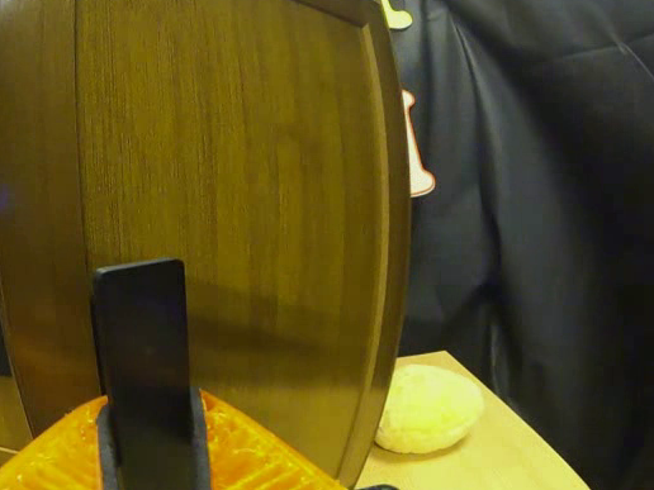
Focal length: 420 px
<question>How far away does the point at (464, 274) sit from the point where this was shot (centimeters)?</question>
<answer>113.4</answer>
<question>If you stretched a string from the point at (148, 309) straight to the point at (79, 422), how long would it be (centimeters)?</question>
<answer>5.0</answer>
<question>From this vantage point, how far off is the point at (96, 470) (centimeters)?</question>
<answer>7.8</answer>
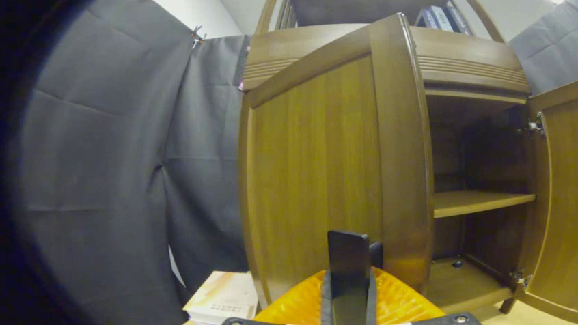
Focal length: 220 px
<question>How far away does the point at (440, 222) sit from the point where this was shot (centimeters)?</question>
<answer>61.3</answer>
<question>If you stretched a string from the point at (315, 243) straight to the point at (195, 30), how long would it be (centimeters)?</question>
<answer>166.4</answer>
<question>From this vantage point, how far off is the point at (484, 250) (centimeters)?</question>
<answer>42.6</answer>
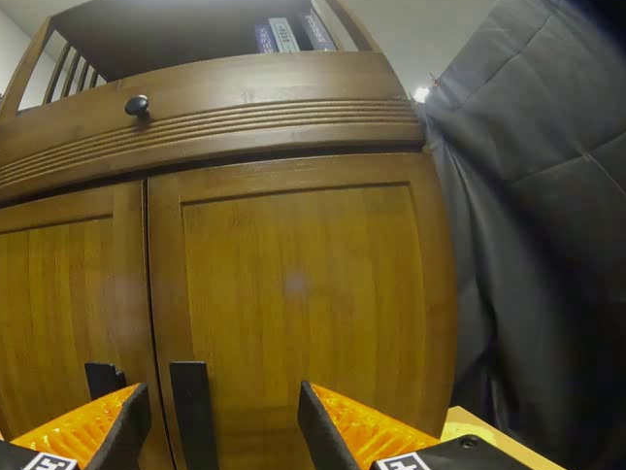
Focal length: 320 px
<question>How far away does the point at (251, 285) sit from the point where this was shot (centimeters)?</question>
<answer>25.1</answer>
<question>If you stretched a string from the point at (388, 421) straight to the point at (330, 257), how long would it be (centimeters)?</question>
<answer>17.1</answer>
<question>From this vantage point, how far off is the point at (389, 251) (centimeters)?</question>
<answer>26.8</answer>
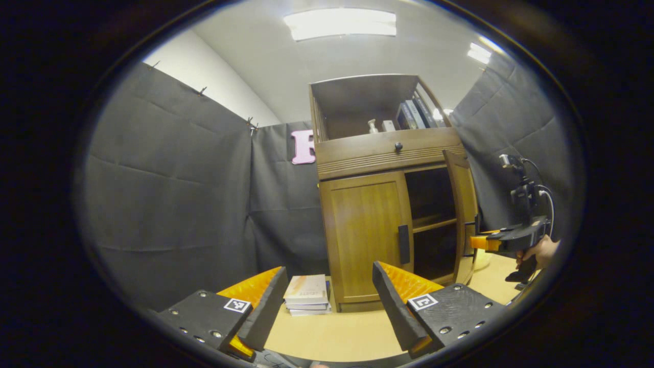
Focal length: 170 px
<question>How far away does the point at (241, 294) sit from the point where this was shot (centimeters)?</question>
<answer>8.2</answer>
<question>If you stretched a string from the point at (319, 236) straight to the point at (282, 85), how long would it be (centimeters)?</question>
<answer>238.3</answer>
<question>From this vantage point, how far off is the point at (334, 163) (centimeters)?</question>
<answer>55.9</answer>
